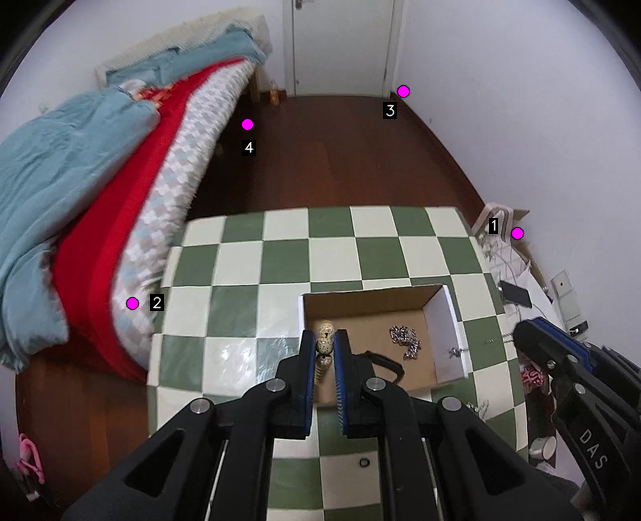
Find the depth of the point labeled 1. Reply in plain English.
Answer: The point labeled 1 sits 74 cm from the camera.
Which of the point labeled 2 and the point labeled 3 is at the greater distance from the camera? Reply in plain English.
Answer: Looking at the point labeled 2 and the point labeled 3, the one further back is the point labeled 3.
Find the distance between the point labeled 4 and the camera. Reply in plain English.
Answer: The point labeled 4 sits 145 cm from the camera.
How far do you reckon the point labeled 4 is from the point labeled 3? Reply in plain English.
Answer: The Euclidean distance from the point labeled 4 to the point labeled 3 measures 129 cm.
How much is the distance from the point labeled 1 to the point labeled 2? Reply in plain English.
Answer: The real-world distance between the point labeled 1 and the point labeled 2 is approximately 118 cm.
